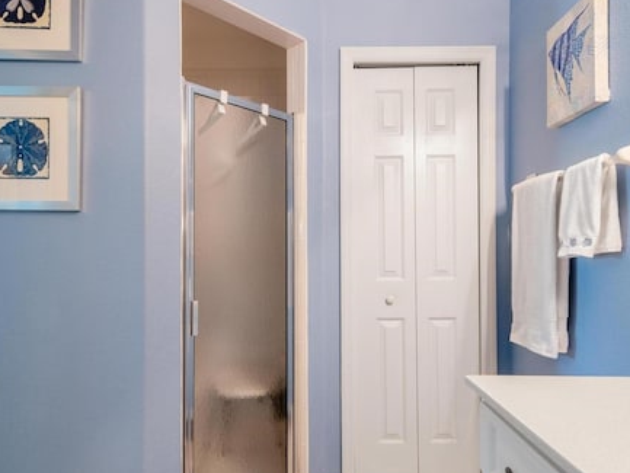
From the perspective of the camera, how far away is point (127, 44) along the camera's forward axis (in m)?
1.57

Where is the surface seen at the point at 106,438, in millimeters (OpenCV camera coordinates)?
(-698, 679, 1535)

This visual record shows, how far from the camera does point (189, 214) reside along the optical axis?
1.74 meters

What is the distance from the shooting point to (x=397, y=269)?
2213mm

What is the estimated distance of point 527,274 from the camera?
1690 mm

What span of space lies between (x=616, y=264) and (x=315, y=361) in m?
1.31

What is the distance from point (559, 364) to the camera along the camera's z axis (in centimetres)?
166

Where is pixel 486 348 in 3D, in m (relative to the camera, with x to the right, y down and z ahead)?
(0.82, 0.53, 2.17)

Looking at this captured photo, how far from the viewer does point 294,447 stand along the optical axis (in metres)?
2.11

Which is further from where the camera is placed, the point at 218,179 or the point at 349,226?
the point at 349,226

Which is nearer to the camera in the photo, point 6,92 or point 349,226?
point 6,92

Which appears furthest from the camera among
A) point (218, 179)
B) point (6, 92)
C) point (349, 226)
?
point (349, 226)

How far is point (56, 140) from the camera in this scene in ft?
4.98

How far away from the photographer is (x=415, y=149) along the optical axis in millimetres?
2219

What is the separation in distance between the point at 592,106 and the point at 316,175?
1.15 m

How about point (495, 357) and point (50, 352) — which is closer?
point (50, 352)

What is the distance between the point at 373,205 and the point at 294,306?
61 cm

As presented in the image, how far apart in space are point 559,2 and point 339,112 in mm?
976

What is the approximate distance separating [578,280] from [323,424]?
51.2 inches

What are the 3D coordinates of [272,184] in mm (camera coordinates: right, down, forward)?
(-189, -235, 2067)

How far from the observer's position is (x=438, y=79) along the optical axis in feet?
7.33

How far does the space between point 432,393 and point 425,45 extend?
167cm

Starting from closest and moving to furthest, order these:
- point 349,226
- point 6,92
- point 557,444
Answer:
point 557,444 → point 6,92 → point 349,226
